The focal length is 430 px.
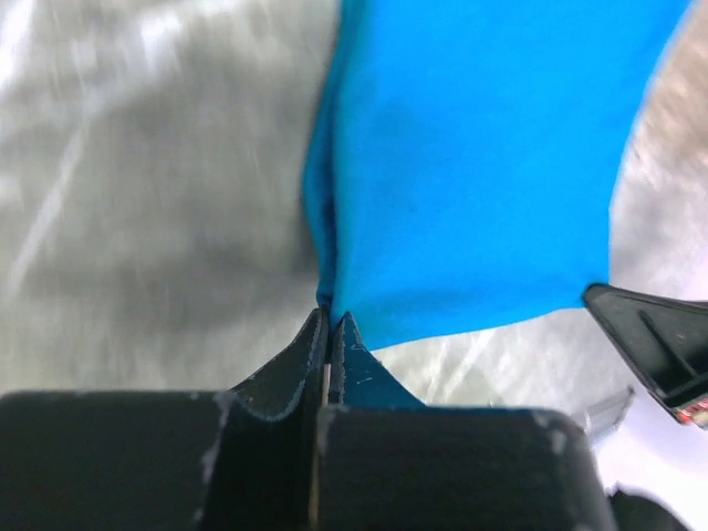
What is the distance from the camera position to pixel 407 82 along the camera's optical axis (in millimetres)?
166

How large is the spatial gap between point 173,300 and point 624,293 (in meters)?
0.268

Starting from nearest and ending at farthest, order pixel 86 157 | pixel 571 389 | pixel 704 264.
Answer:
pixel 86 157 < pixel 571 389 < pixel 704 264

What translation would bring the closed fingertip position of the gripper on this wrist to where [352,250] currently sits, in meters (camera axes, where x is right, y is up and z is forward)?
(0.006, 0.025, 0.029)

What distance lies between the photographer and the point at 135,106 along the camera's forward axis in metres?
0.120

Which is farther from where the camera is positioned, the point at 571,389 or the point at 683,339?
the point at 571,389

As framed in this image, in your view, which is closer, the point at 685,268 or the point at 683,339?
the point at 683,339

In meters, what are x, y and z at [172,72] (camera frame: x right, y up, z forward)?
(-0.051, 0.055, 0.122)

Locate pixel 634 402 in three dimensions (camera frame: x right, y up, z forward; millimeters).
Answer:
(449, -213, 682)

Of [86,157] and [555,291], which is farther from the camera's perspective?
[555,291]

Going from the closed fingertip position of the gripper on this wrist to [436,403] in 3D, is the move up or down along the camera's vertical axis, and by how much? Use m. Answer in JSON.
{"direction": "down", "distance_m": 0.076}

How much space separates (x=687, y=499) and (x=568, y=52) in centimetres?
72.2

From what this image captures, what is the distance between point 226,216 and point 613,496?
1.654 feet

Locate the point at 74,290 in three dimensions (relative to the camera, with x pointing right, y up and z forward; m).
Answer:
(-0.084, -0.007, 0.130)

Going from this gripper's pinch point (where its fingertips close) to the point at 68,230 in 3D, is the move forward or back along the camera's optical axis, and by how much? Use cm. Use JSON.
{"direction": "back", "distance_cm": 2.7}

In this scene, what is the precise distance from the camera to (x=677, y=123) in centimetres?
34.7

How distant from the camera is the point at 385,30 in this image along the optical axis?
15.1 cm

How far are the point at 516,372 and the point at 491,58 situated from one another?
0.263m

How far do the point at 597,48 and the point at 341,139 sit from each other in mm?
164

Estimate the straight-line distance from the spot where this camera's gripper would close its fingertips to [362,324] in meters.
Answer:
0.050

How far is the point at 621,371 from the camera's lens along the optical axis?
575mm

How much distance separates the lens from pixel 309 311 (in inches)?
7.55

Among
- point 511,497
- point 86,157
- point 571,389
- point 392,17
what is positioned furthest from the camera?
point 571,389

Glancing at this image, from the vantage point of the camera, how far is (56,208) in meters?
0.119

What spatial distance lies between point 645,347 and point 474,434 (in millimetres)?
303

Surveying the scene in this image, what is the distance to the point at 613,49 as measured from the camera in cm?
23.2

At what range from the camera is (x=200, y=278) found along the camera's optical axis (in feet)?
0.504
